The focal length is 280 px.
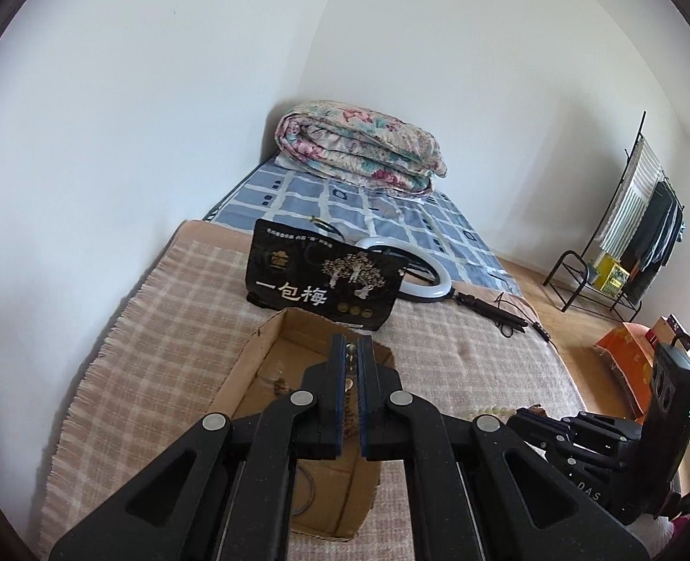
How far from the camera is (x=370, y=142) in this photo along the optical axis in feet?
3.399

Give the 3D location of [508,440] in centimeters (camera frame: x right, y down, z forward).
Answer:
(4.4, 4.4, 5.8)

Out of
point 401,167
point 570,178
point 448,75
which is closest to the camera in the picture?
point 401,167

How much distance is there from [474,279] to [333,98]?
1210mm

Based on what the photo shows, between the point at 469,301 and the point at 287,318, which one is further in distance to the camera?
the point at 469,301

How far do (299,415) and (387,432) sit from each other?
25 mm

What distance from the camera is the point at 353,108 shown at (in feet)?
3.297

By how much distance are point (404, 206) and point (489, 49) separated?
1.214 m

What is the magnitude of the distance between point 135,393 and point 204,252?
1.026 ft

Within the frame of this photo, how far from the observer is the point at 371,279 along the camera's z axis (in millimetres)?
428

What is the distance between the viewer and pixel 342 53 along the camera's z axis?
114.9 cm

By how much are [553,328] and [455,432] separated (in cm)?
180.6

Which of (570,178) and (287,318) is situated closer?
(287,318)

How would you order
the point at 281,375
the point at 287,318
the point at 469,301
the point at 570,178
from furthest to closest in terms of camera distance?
the point at 570,178 > the point at 469,301 > the point at 287,318 > the point at 281,375

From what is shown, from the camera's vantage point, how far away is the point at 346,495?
9.61 inches

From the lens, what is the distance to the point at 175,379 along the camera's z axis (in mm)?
291

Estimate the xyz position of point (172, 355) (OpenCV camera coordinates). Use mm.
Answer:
(-231, 102, 316)

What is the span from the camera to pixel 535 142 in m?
1.393

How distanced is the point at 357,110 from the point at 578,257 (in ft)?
5.773

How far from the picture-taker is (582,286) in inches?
56.75

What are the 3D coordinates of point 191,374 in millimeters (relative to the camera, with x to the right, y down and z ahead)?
(-195, 121, 307)

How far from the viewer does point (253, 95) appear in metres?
0.682

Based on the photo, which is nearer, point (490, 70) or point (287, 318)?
point (287, 318)
